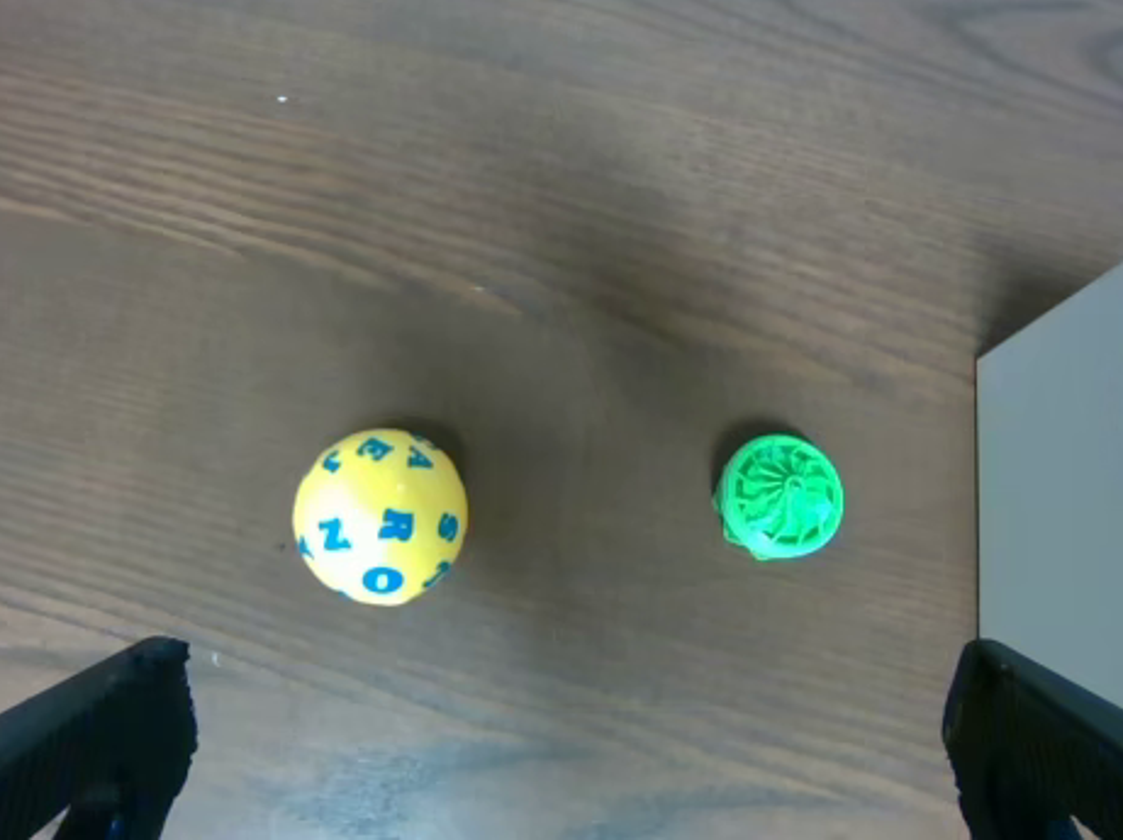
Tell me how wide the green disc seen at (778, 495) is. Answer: approximately 5.1 cm
